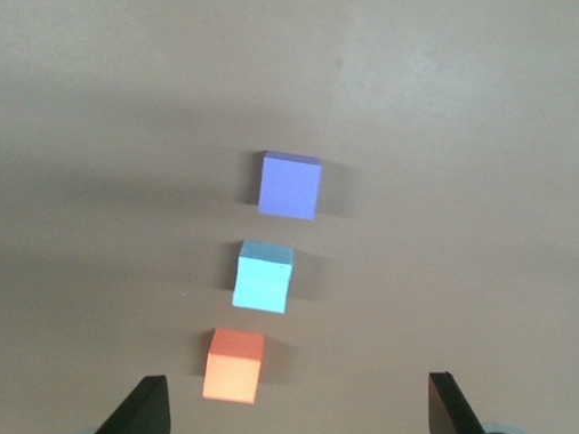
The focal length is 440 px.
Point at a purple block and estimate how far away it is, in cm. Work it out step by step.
Location: (291, 177)
Endpoints: (262, 181), (317, 189)
Span in the image = sqrt((317 - 262)**2 + (189 - 181)**2) = 56 px
Real span ~ 5.8 cm
Distance from the camera = focal length * real span / span in the image = 440 * 5.8 / 56 = 45.6 cm
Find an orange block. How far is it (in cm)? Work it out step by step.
Location: (235, 352)
Endpoints: (228, 400), (238, 332)
Span in the image = sqrt((238 - 228)**2 + (400 - 332)**2) = 69 px
Real span ~ 8.1 cm
Distance from the camera = focal length * real span / span in the image = 440 * 8.1 / 69 = 51.7 cm
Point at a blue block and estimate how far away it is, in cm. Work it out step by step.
Location: (265, 264)
Endpoints: (258, 308), (268, 244)
Span in the image = sqrt((268 - 258)**2 + (308 - 244)**2) = 65 px
Real span ~ 7.6 cm
Distance from the camera = focal length * real span / span in the image = 440 * 7.6 / 65 = 51.4 cm
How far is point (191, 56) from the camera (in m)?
0.473
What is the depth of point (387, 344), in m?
0.587
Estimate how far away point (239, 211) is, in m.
0.525
